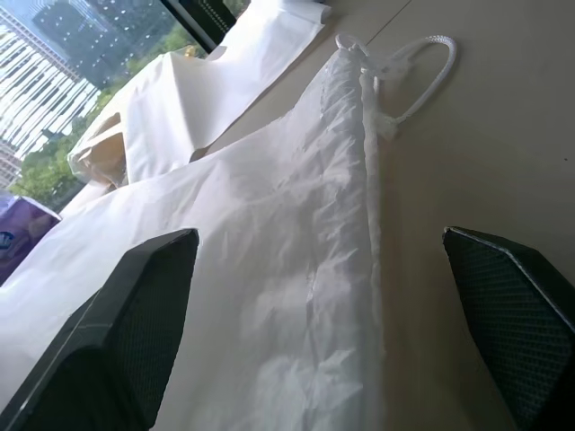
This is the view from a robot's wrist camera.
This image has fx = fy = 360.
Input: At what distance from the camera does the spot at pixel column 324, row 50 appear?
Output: 0.267 m
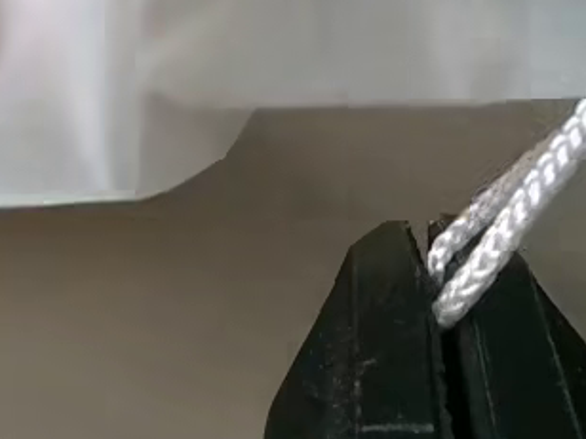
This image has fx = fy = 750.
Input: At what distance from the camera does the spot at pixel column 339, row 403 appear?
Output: 0.065 m
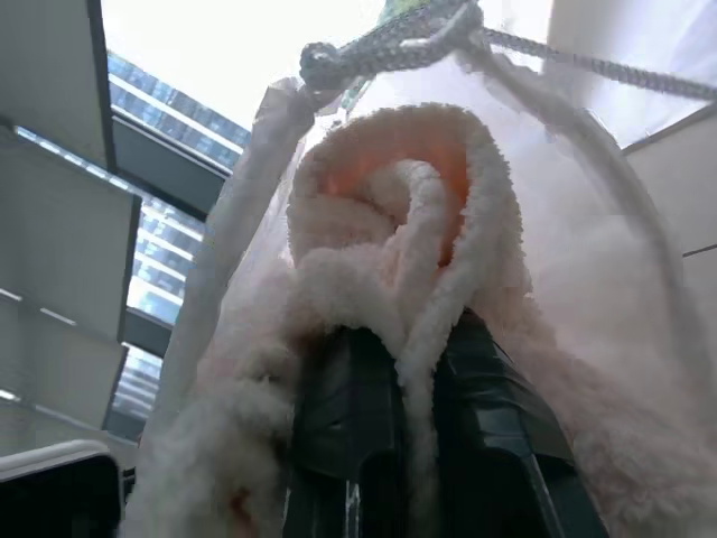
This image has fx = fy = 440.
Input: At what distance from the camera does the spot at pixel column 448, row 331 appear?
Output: 0.064 m
